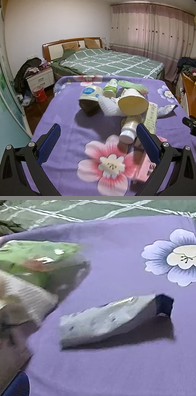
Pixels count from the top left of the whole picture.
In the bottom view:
Operator: Can you tell how far the silver-blue wrapper at [109, 318] is from the camera?
A: 0.230 m
B: 0.438 m
Robot: A
Operator: the depth at the point at [155, 387]?
A: 0.181 m
B: 0.445 m
C: 0.284 m
Robot: A
Operator: Find out if the point at [1, 382] is farther than 0.09 m from the camera
A: No
B: Yes
Robot: B
Operator: Please identify which of the point at [29, 348] and the point at [65, 248] is nearest the camera.
A: the point at [29, 348]
B: the point at [65, 248]
Robot: A
